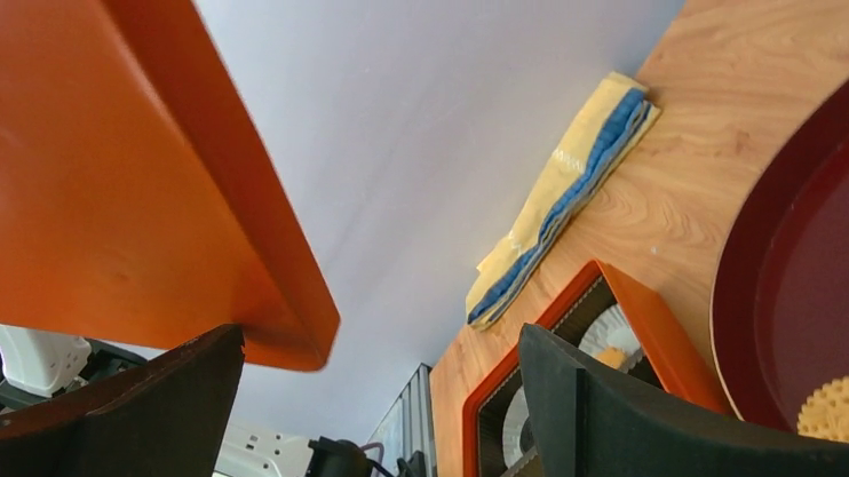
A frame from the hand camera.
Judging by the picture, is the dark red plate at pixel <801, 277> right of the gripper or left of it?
right

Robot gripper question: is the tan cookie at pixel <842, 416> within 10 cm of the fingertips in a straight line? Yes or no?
No.

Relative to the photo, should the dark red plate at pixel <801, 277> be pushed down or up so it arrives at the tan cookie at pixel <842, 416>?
down

